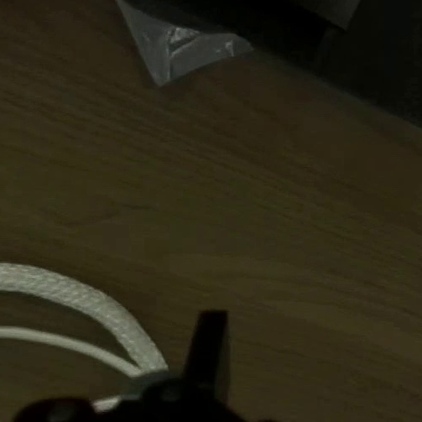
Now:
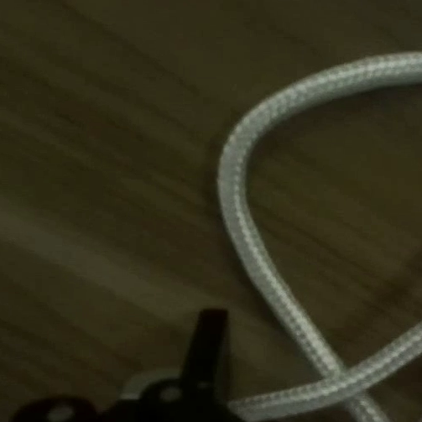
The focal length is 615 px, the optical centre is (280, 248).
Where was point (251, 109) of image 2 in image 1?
out of view
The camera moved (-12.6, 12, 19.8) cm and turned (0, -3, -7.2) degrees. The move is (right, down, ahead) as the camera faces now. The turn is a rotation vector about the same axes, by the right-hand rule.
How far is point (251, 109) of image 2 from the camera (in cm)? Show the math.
Match in image 1: out of view, so can't triangulate
Estimated depth ≈ 14.4 cm
